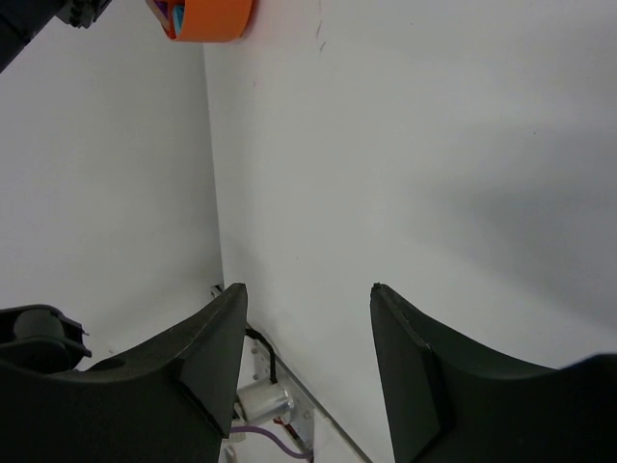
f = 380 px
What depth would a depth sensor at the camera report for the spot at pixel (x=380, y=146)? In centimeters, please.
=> 34.4 centimetres
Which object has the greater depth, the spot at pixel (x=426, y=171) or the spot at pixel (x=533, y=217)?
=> the spot at pixel (x=426, y=171)
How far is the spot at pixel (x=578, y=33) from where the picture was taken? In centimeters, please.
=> 20.3 centimetres
